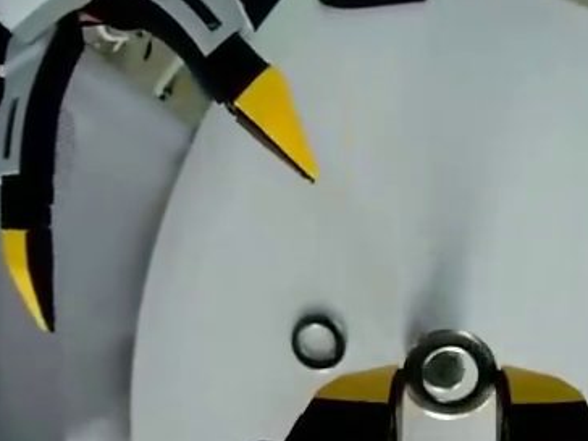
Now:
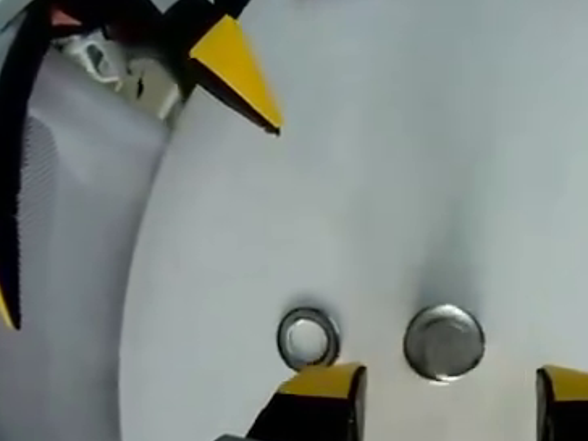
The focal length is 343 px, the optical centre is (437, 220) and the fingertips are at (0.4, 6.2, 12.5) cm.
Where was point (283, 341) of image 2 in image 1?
[297, 343]
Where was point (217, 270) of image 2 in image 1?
[236, 275]
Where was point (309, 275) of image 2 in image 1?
[322, 287]
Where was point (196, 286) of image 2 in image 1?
[215, 287]
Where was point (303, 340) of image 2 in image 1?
[316, 343]
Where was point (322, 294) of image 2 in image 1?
[332, 303]
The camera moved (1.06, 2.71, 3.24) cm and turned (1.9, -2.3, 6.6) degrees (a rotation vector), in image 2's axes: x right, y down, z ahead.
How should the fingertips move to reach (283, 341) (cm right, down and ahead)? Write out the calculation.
Same point in image 1: (297, 343)
Lens distortion: noticeable, but triangulation still works here
Without the rotation = (297, 343) rotated by (-1.9, 2.3, -6.6) degrees = (327, 369)
Parallax in x = 327 - 283 = 44 px
Pixels from centre = 327 - 437 = -110 px
Depth = (focal length × move right - pixels from centre × move ahead) / parallax = (343 × 1.06 - (-110) × 3.24) / 44 = (363.58 - (-356.4)) / 44 = 719.98 / 44 = 16.4 cm
Right of the camera ≈ -8.3 cm
Down from the camera ≈ 6.6 cm
From the fingertips = (right, down, depth) - fingertips = (-8.3, 6.6, 16.4) - (0.4, 6.2, 12.5) = (-8.7, 0.4, 3.9) cm
If I closed now, would that point be between the fingertips? no
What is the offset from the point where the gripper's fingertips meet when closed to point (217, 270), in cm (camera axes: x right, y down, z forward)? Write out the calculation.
Same point in image 1: (236, 275)
Lens distortion: too large to triangulate
Depth by eye ≈ 17.0 cm
Right of the camera ≈ -13.0 cm
Down from the camera ≈ 3.0 cm
From the fingertips = (right, down, depth) - fingertips = (-13.0, 3.0, 17.0) - (0.4, 6.2, 12.5) = (-13.4, -3.2, 4.5) cm
If I closed now, would that point be between the fingertips? no
